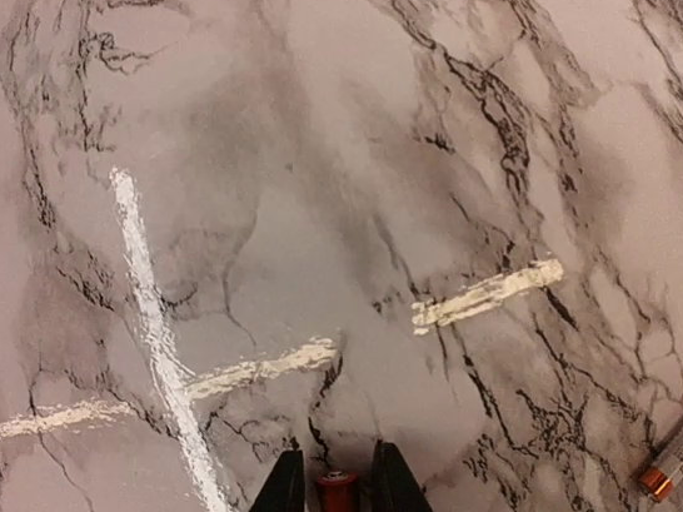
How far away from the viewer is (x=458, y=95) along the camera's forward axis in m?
0.107

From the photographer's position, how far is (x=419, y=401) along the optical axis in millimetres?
99

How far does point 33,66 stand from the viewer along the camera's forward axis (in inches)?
4.81

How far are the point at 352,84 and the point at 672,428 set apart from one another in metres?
0.133

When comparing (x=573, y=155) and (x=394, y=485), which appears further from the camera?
(x=573, y=155)

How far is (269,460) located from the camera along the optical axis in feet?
0.326

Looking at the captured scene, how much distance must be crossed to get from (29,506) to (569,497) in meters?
0.167

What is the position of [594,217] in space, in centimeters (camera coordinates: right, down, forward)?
(6.7, -1.0, 10.0)

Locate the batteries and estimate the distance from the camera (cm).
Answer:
(339, 510), 9.4 cm

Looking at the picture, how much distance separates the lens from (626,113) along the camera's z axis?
0.103m

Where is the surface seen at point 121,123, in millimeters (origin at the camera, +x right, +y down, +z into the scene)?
(-66, -40, 114)

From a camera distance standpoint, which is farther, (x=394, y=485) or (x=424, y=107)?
(x=424, y=107)

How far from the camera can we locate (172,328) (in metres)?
0.105

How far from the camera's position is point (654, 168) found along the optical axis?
0.100 metres

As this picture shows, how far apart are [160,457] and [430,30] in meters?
0.141

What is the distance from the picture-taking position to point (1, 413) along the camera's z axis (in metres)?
0.107

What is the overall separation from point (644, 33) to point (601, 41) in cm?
2.1
